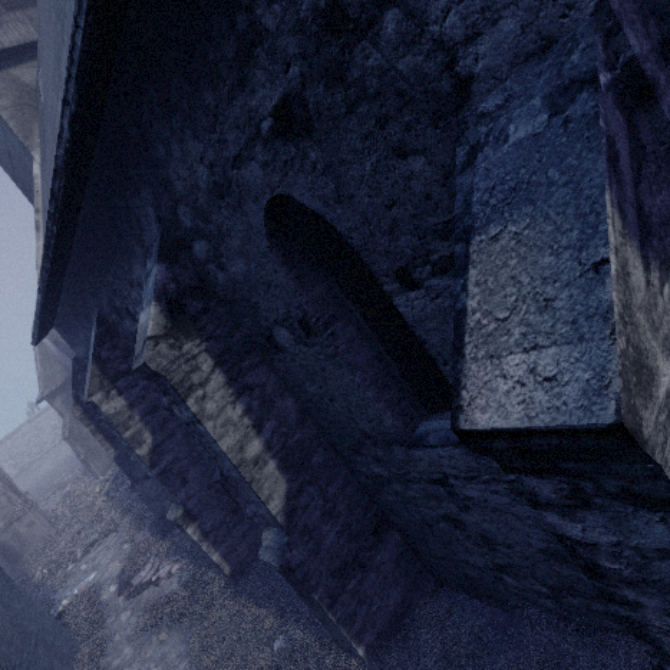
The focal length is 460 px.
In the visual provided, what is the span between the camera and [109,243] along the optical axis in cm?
631

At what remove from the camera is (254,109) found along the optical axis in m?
3.34

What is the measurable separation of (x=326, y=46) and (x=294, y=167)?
0.85 meters

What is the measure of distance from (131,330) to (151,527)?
9457 millimetres

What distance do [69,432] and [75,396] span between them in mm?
22331

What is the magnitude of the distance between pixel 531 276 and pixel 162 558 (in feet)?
44.3

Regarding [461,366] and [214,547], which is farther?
[214,547]

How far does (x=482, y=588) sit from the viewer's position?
563 cm

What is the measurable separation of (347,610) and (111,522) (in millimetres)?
17963

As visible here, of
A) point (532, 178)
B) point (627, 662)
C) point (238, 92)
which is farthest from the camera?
point (627, 662)

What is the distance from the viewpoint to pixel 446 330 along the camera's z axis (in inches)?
138

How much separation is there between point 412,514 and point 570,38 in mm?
4903

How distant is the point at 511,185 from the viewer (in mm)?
2130

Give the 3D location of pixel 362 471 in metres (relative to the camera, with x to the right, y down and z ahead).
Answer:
(0.32, 1.72, 5.73)

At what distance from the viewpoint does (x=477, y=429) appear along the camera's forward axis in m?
1.94

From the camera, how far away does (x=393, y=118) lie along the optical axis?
2767mm

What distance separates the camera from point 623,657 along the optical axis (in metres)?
4.18

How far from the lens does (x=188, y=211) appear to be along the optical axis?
4625mm

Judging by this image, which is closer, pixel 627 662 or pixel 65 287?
pixel 627 662

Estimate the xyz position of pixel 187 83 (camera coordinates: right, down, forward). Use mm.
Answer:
(-1166, -1944, 3580)

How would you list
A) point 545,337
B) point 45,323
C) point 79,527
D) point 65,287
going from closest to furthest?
point 545,337, point 65,287, point 45,323, point 79,527

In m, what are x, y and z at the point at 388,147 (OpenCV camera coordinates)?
(0.31, -1.13, 2.90)

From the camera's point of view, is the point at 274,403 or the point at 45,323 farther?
the point at 45,323
